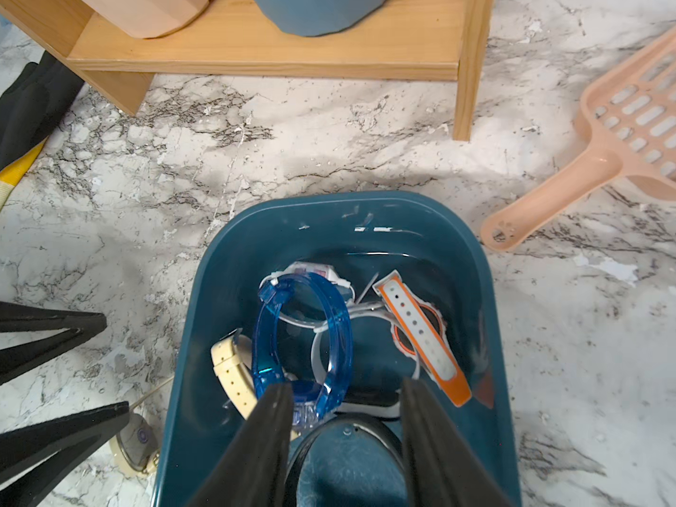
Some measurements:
> Q: in the end effector's frame, how should the end effector translate to align with the peach scoop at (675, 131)?
0.223 m right, 0.043 m up
> Determine the axial distance between the fingertips and the peach scoop.
0.152 m
